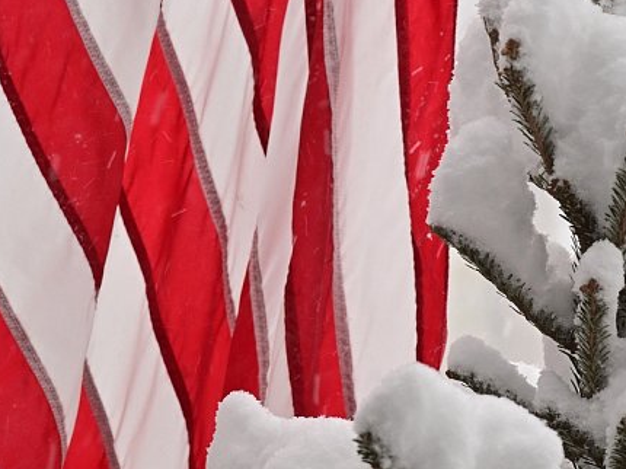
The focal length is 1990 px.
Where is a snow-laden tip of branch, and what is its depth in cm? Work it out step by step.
Position in the image: (498, 220)
Edges: (457, 131), (556, 338)
Size in the image = sqrt((556 - 457)^2 + (338 - 131)^2) = 229 px
Actual size ≈ 13.1 cm
Depth = focal length * actual size / size in the image = 1990 * 13.1 / 229 = 113.8 cm
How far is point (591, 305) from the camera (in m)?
1.062
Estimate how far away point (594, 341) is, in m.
1.074
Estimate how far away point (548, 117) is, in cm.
106.7
